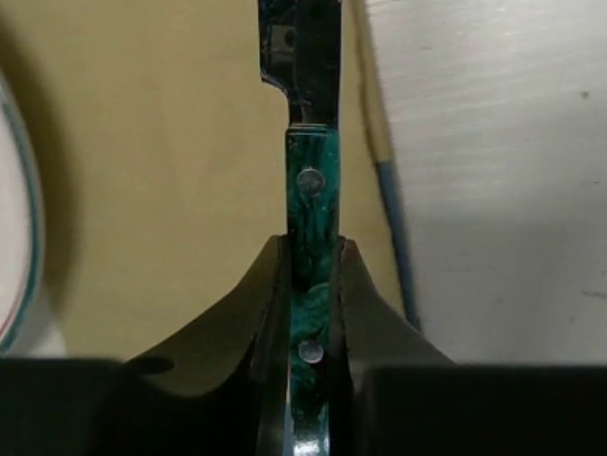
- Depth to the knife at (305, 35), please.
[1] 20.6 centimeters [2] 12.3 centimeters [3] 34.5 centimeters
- 2
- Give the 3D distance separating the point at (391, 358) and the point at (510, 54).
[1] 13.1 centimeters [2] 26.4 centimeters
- 1
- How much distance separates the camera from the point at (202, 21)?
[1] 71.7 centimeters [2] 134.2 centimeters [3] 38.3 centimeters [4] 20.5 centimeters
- 4
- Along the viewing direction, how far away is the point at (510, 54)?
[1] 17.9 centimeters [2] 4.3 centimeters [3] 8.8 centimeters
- 1
